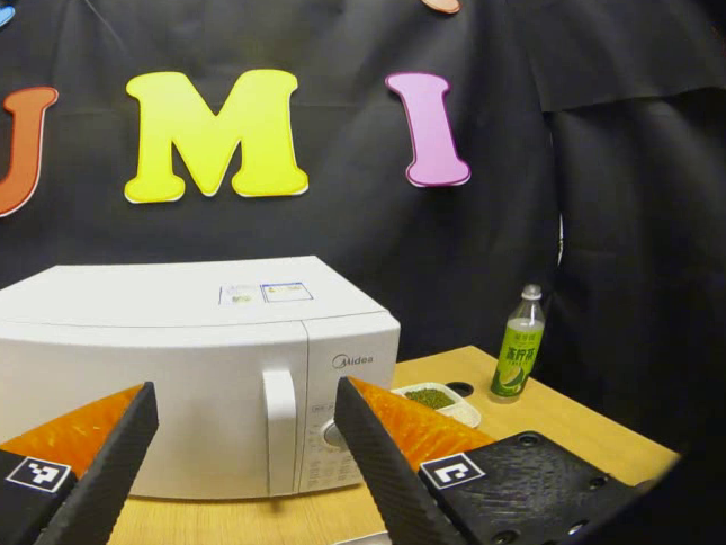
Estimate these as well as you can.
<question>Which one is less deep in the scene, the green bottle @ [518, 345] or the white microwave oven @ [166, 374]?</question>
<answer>the white microwave oven</answer>
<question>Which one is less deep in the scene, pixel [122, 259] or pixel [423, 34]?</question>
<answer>pixel [122, 259]</answer>
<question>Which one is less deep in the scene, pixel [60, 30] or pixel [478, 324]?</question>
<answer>pixel [60, 30]</answer>
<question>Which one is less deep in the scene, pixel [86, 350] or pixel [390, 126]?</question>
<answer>pixel [86, 350]</answer>
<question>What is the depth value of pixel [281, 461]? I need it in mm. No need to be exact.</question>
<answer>259 mm</answer>
